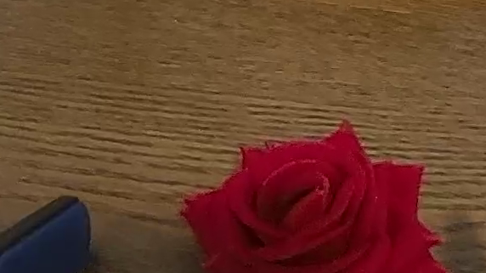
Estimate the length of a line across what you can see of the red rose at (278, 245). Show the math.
Actual size ≈ 5.0 cm
Endpoints: (202, 263), (419, 215)
Apparent size = √((419 − 202)² + (263 − 215)²) = 222 px
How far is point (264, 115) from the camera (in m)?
0.199
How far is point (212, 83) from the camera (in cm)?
20.7
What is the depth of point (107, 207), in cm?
16.6
